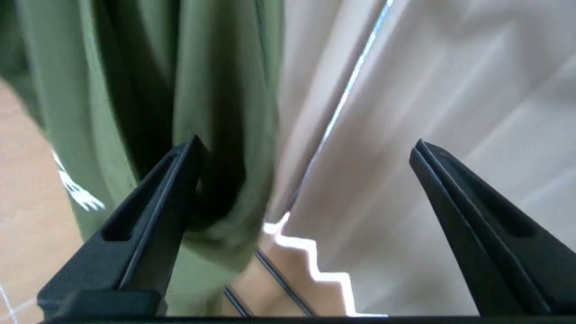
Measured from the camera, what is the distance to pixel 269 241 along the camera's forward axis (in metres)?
1.092

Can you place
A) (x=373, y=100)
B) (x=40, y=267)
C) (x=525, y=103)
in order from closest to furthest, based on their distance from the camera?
(x=525, y=103)
(x=373, y=100)
(x=40, y=267)

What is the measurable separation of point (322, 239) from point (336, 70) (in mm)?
636

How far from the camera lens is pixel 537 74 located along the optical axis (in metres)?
0.387

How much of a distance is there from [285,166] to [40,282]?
33.20 inches

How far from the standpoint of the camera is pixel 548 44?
365mm

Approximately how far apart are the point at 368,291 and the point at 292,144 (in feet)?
1.859

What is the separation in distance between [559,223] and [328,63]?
49.1 centimetres

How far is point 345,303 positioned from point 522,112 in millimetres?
821

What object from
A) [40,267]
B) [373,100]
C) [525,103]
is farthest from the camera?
[40,267]

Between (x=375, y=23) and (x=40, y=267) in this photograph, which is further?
(x=40, y=267)

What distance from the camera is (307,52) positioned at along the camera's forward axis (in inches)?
24.61

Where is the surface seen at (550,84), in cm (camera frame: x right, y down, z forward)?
(34.9, -10.6, 38.4)

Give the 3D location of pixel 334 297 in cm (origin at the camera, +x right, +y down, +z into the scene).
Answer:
(16.1, 46.5, 101.1)

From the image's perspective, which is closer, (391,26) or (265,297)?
(391,26)

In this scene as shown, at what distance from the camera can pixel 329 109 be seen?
68.4 cm

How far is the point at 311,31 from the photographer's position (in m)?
0.583

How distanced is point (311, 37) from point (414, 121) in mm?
264

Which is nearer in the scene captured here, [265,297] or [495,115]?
[495,115]

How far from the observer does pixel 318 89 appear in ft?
2.194

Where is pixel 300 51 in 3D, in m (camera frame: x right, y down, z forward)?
(0.027, -0.243, 0.633)

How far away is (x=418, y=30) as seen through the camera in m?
0.458

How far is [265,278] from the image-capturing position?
39.85 inches
